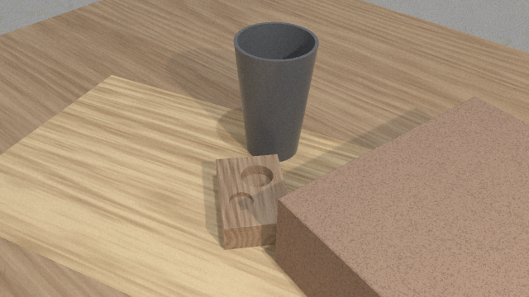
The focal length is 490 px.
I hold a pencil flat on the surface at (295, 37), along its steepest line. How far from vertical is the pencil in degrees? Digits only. 6
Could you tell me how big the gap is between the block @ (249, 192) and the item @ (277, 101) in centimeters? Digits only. 1.5
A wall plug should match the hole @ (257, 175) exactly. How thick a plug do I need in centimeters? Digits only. 2.7
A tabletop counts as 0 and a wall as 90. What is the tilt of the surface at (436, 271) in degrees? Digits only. 0
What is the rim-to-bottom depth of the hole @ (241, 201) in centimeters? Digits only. 0.4
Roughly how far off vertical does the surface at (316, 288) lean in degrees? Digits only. 0
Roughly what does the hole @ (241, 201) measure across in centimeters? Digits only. 2.0
